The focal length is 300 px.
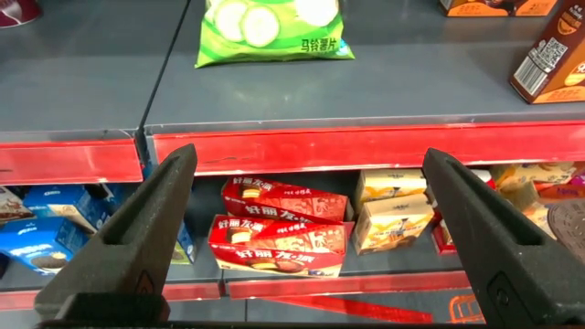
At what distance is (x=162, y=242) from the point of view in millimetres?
87

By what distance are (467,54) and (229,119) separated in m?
0.307

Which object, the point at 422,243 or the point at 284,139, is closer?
the point at 284,139

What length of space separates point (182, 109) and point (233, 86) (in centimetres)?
5.8

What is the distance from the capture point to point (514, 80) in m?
0.303

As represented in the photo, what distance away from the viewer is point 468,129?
294 mm

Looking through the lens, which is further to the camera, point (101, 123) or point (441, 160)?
point (101, 123)

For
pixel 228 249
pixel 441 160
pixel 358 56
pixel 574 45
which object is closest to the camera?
pixel 441 160

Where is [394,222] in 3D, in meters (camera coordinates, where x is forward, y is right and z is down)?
(0.532, 0.186, 0.104)

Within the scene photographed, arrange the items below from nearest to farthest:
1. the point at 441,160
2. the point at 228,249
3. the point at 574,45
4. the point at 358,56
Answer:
the point at 441,160, the point at 574,45, the point at 358,56, the point at 228,249

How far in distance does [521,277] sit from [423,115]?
246 millimetres

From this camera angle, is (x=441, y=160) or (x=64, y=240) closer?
(x=441, y=160)

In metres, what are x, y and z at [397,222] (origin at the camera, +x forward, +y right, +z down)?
(0.534, 0.191, 0.105)

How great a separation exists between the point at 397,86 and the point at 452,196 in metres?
0.246

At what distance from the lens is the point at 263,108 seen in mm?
286

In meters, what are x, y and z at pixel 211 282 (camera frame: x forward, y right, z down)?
(0.574, -0.153, 0.229)

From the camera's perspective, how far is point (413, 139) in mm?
296

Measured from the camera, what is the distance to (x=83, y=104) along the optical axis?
0.926 ft

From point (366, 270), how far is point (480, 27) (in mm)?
456

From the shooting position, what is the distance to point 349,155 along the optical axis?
0.962 feet

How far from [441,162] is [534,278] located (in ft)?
0.165

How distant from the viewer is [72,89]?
0.299 m

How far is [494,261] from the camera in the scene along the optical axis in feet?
0.262
